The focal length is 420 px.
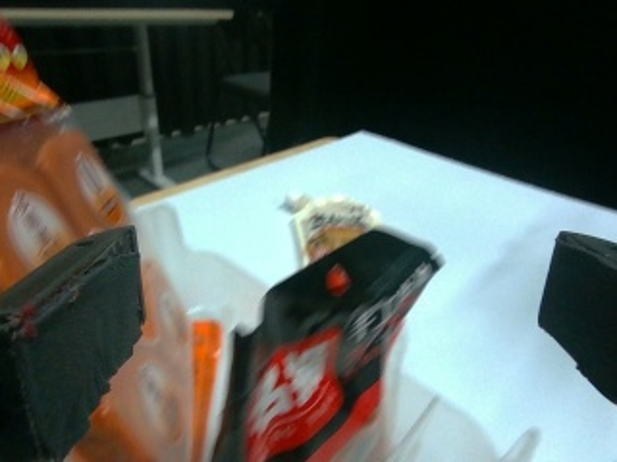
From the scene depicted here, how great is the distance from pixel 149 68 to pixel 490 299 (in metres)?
1.660

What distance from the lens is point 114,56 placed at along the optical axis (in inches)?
69.96

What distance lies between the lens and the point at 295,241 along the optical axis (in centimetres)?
41.0

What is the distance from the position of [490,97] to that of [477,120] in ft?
0.233

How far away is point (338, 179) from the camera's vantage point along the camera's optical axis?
1.830ft

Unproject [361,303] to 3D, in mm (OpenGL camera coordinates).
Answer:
(15, -21, -122)

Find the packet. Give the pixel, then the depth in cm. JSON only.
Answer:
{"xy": [328, 376], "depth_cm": 12.3}

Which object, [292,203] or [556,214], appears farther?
[556,214]

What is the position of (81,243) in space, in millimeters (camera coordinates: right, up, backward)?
(-43, -2, -78)

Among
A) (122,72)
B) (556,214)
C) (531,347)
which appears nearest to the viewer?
(531,347)

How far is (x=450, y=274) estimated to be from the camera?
392mm

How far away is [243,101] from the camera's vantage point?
2717 mm

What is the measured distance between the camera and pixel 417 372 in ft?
0.941

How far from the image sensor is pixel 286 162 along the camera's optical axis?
596 millimetres

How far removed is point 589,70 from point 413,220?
839 mm

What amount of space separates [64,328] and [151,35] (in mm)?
2382

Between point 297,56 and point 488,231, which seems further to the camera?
point 297,56

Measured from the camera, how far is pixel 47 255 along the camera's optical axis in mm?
142
